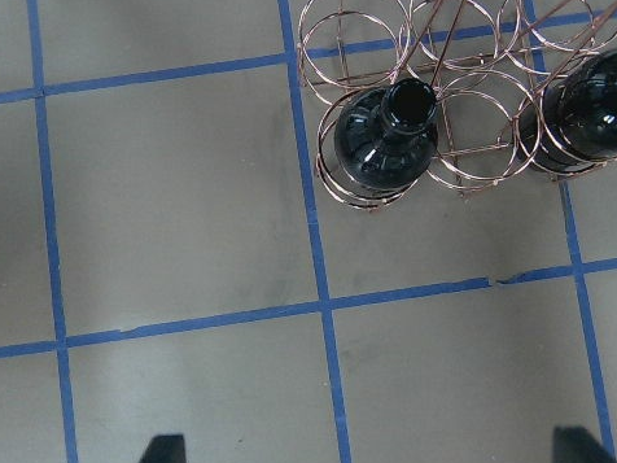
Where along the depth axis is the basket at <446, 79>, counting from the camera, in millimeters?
570
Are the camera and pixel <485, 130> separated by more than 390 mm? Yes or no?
Yes
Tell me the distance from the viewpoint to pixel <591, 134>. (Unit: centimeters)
41.3
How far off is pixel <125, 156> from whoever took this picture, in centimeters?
57.0
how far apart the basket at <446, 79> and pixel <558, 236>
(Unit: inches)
7.2
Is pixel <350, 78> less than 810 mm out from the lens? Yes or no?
Yes
